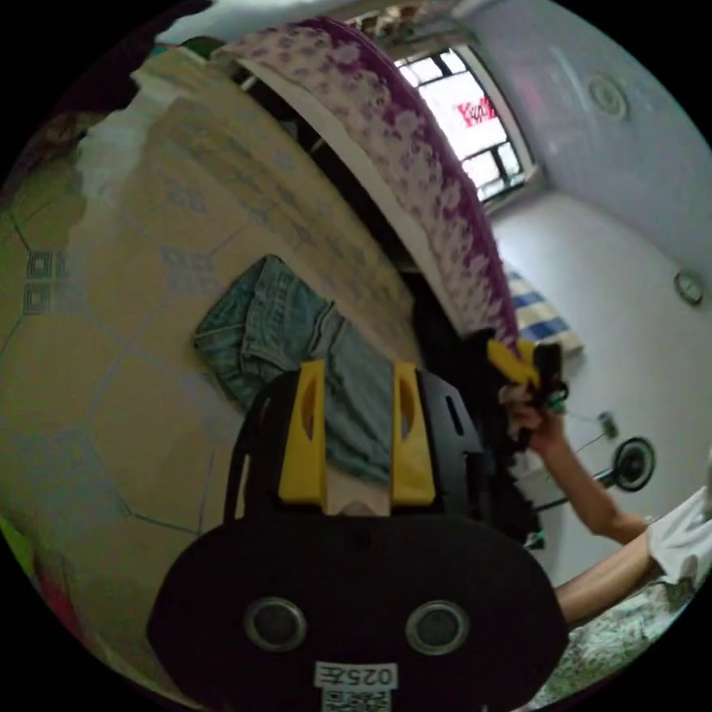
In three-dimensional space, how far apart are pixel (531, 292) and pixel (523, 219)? That's roughly 64.2 inches.
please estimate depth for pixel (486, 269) Maybe 38.0 inches.
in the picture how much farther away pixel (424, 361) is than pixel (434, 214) My estimate is 12.1 inches.
